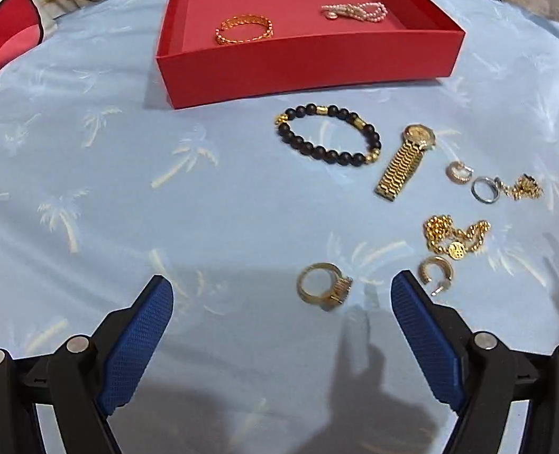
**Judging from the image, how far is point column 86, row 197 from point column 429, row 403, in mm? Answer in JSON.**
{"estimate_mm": 214}

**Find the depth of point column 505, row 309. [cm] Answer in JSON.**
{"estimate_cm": 13.5}

